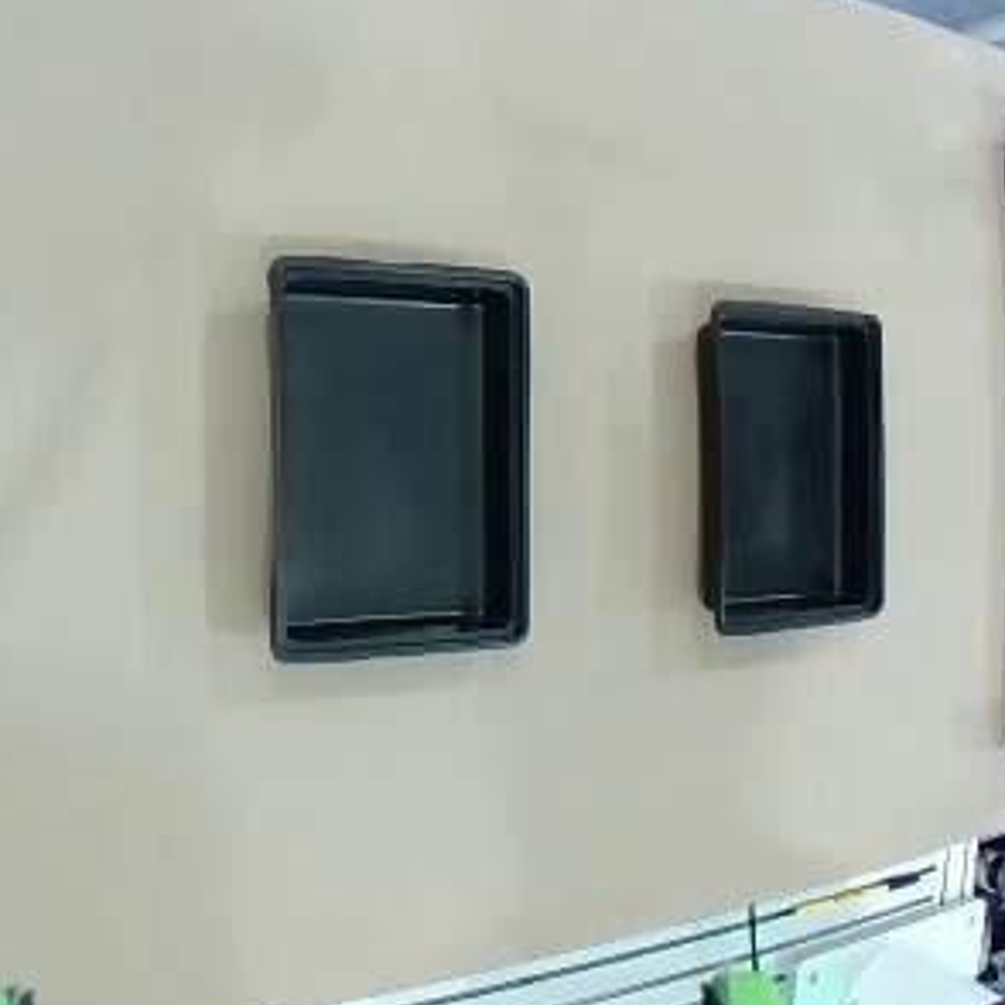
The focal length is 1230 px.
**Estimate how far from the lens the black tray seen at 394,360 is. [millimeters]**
608 mm.

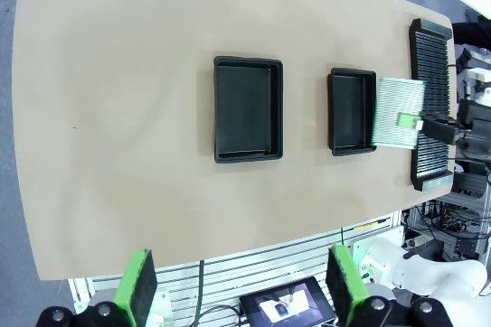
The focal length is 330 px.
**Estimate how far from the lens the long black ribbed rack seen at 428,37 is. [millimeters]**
782 mm.

